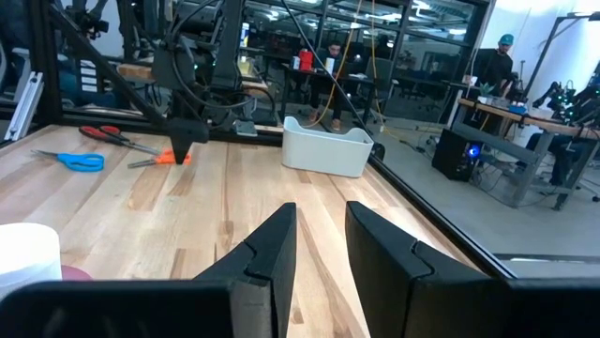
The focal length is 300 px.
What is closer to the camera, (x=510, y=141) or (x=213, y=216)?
(x=213, y=216)

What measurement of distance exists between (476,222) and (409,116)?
254.0 centimetres

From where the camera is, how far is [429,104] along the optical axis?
464.6 centimetres

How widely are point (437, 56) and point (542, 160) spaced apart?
2.279 m

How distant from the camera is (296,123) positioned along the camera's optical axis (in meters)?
0.752

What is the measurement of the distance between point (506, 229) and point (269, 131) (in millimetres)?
2578

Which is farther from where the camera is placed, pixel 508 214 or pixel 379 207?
pixel 508 214

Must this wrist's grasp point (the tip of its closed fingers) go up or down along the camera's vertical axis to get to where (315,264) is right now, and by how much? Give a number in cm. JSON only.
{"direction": "down", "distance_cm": 9.9}

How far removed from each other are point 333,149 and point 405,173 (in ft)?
9.896

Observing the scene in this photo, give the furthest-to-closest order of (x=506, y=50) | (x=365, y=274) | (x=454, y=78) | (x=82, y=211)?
(x=454, y=78) → (x=506, y=50) → (x=82, y=211) → (x=365, y=274)

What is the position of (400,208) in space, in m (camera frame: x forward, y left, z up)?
(0.564, -0.187, -0.073)

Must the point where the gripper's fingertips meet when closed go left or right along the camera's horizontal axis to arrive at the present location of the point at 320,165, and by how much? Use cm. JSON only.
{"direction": "right", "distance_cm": 3.2}

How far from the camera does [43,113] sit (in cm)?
65.1

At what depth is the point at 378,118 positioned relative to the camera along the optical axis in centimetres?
475.1

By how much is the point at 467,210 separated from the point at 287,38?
3.369m

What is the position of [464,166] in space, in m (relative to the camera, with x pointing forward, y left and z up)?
(3.380, -1.834, 0.028)

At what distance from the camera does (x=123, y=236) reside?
36.0 centimetres

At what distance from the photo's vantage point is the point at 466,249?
0.456 meters

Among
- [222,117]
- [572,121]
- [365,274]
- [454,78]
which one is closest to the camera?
[365,274]

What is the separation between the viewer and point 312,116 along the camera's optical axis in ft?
16.282

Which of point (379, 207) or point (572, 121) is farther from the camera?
point (572, 121)

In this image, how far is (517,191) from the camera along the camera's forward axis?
2.954m

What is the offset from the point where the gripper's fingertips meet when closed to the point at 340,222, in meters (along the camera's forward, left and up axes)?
(0.373, -0.054, -0.065)

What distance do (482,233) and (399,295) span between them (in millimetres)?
2783

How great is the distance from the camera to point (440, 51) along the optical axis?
4.426m

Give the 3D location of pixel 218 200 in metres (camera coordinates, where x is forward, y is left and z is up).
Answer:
(0.479, 0.127, -0.049)

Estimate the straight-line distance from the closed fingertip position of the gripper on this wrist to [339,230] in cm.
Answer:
36.0
